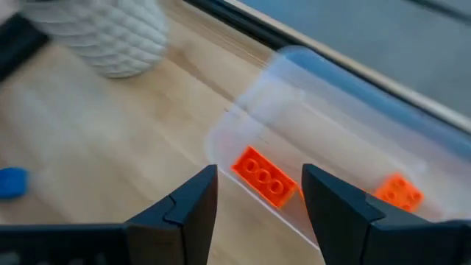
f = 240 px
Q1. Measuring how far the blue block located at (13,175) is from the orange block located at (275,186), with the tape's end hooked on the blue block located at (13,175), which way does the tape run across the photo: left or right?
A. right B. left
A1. A. right

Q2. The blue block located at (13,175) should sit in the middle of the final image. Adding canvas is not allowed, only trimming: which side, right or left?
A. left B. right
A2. B. right

